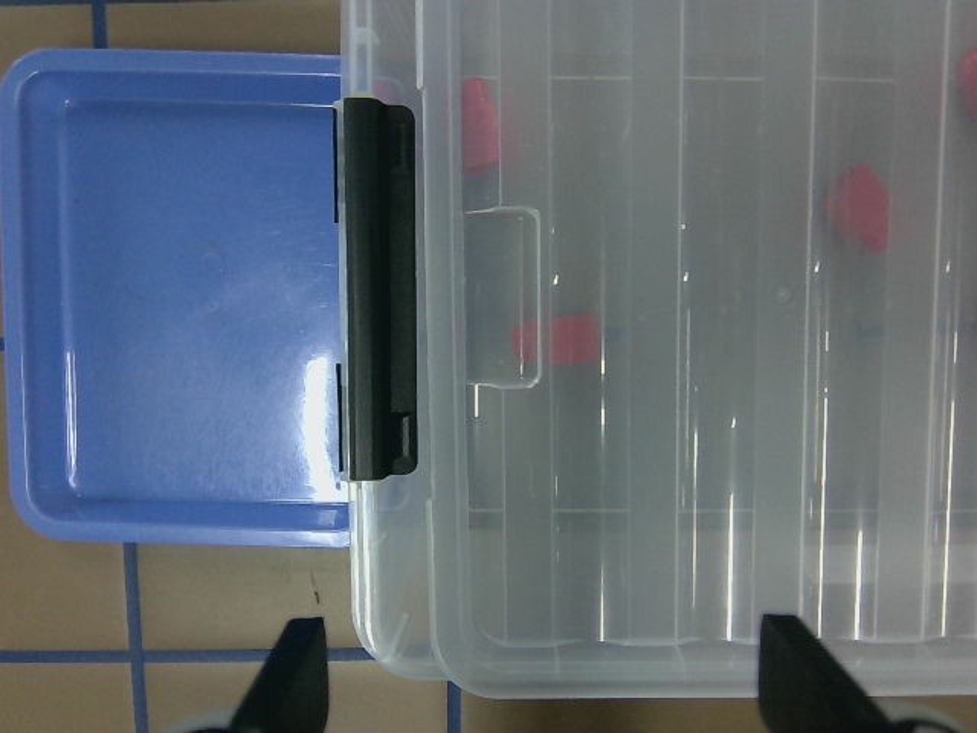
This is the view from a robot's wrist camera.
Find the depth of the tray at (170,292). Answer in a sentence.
It's about 50.3 centimeters away.
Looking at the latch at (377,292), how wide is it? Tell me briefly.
The latch at (377,292): about 3.3 centimeters.
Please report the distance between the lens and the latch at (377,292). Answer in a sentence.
I'd say 33.3 centimeters.
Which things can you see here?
I can see a blue tray, a clear plastic case with a black clasp, some blurry red objects beneath the plastic, a tan surface with blue lines, and dark gripper fingers at the bottom edge.
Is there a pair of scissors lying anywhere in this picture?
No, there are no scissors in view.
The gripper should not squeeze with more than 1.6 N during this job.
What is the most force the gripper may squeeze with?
1.6 N
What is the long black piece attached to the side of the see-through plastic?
It looks like a latch or clasp on the plastic case.
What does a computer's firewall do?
Filters network traffic to block unwanted connections
